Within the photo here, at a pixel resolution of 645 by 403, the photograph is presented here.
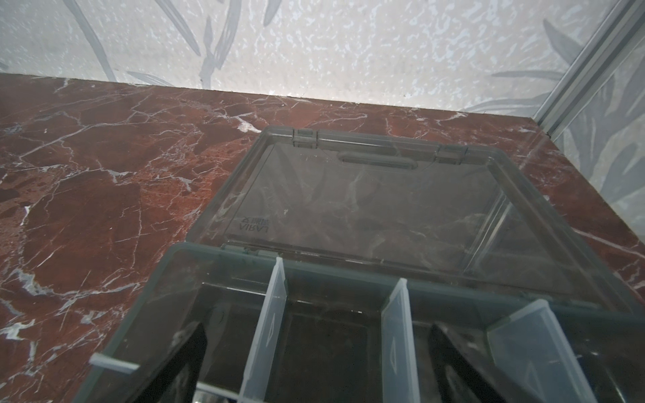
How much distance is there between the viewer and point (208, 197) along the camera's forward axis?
24.5cm

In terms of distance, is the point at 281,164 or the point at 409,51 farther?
the point at 409,51

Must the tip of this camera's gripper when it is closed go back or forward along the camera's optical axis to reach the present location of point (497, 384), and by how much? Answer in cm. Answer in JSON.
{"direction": "back", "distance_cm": 3.3}

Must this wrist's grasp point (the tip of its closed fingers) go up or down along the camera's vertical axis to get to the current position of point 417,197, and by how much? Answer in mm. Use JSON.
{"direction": "up", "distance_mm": 55}

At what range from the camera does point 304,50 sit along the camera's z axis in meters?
0.38

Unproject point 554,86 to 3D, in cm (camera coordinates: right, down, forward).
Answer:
(37.5, -16.9, 35.4)

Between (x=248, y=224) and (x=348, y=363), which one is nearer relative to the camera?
(x=348, y=363)

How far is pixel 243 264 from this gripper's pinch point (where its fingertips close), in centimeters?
7.5

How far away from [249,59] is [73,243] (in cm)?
34.8

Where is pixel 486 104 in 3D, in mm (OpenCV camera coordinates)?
(294, -155, 388)

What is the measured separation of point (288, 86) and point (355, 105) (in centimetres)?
13.2

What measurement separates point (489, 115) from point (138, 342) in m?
0.49

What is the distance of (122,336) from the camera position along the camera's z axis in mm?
119

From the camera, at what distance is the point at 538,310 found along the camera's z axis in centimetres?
11.9

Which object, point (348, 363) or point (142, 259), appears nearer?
point (348, 363)

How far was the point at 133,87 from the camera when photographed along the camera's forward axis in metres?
0.41

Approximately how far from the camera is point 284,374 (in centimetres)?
14.0

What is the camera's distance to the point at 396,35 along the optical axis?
34.6 cm

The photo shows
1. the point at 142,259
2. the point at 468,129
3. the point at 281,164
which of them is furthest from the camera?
the point at 468,129

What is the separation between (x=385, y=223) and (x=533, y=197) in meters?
0.15

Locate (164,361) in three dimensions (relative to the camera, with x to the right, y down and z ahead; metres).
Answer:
(-0.048, 0.047, 0.071)

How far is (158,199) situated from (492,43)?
0.49m

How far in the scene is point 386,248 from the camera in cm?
20.6

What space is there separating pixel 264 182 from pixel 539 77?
17.58 inches

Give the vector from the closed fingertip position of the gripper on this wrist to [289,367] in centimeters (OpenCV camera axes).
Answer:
(-1.7, 4.6, 4.8)

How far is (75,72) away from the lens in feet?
1.53

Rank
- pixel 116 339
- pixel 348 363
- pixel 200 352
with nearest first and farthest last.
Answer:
pixel 200 352 → pixel 116 339 → pixel 348 363
